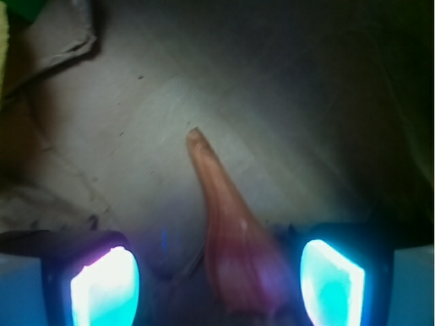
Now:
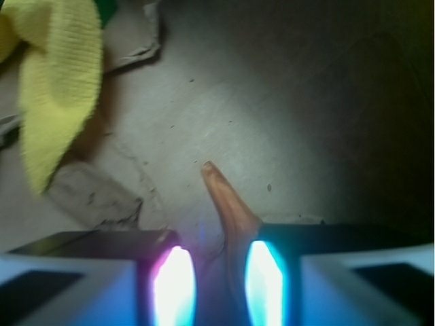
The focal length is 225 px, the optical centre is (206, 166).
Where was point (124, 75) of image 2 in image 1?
[59, 76]
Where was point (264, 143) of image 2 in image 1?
[228, 146]
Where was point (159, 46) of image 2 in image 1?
[95, 38]
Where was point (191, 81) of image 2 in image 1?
[139, 78]
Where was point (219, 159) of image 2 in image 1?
[180, 168]
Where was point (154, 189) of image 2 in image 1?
[108, 209]
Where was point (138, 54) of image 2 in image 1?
[72, 50]
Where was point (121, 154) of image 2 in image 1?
[65, 171]
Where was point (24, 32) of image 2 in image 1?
out of view
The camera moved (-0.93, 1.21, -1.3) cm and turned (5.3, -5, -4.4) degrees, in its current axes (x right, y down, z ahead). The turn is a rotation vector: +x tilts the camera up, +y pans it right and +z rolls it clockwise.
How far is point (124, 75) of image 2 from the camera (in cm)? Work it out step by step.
Same point in image 1: (59, 76)
Lens distortion: too large to triangulate
Depth ≈ 10.9 cm
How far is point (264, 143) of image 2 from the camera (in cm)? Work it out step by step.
Same point in image 1: (228, 146)
Lens distortion: small
With the camera's turn undone = (228, 146) rotated by (-5.3, 5, 4.4) degrees = (249, 169)
Shift in y = 169 − 143 = 26 px
Pixels from centre = 169 − 166 = 3 px
Depth = (focal length × move down − pixels from centre × move ahead) / shift = (225 × 1.21 − 3 × (-1.3)) / 26 = (272.25 − (-3.9)) / 26 = 276.15 / 26 = 10.6 cm
